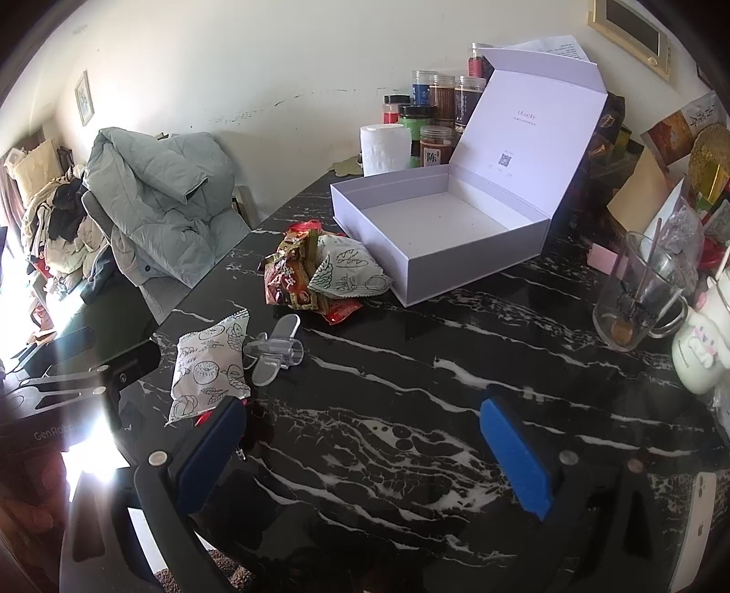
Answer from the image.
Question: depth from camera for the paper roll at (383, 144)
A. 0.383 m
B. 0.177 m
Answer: A

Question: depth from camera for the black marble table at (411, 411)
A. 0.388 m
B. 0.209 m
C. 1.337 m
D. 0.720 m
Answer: B

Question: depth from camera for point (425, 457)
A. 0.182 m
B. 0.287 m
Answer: A

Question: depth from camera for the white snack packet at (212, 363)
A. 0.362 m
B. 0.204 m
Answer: B

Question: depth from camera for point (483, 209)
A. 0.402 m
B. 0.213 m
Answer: A

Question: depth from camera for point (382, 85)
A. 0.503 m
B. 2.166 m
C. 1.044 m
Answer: A

